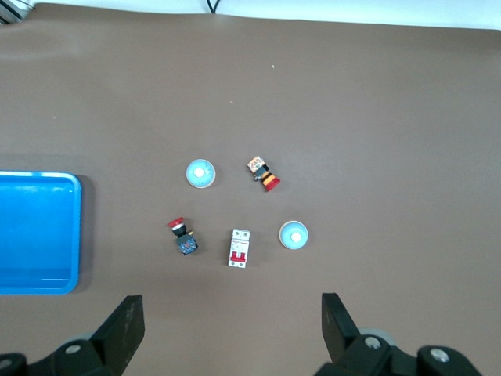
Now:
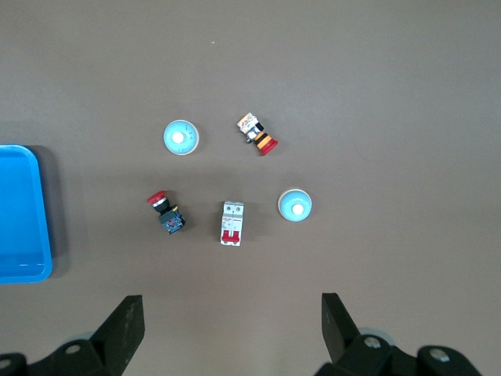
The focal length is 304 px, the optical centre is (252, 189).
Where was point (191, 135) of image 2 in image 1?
[209, 171]
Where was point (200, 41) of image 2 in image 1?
[221, 101]
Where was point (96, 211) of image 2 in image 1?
[123, 233]
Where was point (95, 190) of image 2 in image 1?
[124, 215]
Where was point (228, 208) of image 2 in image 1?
[237, 233]
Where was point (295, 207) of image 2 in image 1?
[294, 235]
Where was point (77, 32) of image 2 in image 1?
[127, 90]
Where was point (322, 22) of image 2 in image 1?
[316, 90]
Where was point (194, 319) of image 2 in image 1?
[199, 339]
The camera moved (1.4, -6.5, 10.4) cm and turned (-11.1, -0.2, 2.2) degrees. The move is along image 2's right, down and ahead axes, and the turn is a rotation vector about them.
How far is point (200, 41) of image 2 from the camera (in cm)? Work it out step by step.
Same point in image 1: (221, 101)
Lens distortion: small
Without the rotation = (221, 101) rotated by (11.1, 0.2, -2.2) degrees = (215, 34)
Shift in x = 215 - 200 = 15 px
Pixels from centre = 215 - 252 = -37 px
Depth = (focal length × move right - pixels from centre × move ahead) / shift = (304 × 1.4 - (-37) × 10.4) / 15 = (425.6 - (-384.8)) / 15 = 810.4 / 15 = 54.0 cm
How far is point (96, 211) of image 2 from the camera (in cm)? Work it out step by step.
Same point in image 1: (123, 233)
Lens distortion: small
Without the rotation = (123, 233) rotated by (11.1, 0.2, -2.2) degrees = (126, 179)
Shift in y = 179 - 211 = -32 px
Pixels from centre = 179 - 189 = -10 px
Depth = (focal length × move down - pixels from centre × move ahead) / shift = (304 × (-6.5) - (-10) × 10.4) / (-32) = (-1976 - (-104)) / (-32) = -1872 / (-32) = 58.5 cm
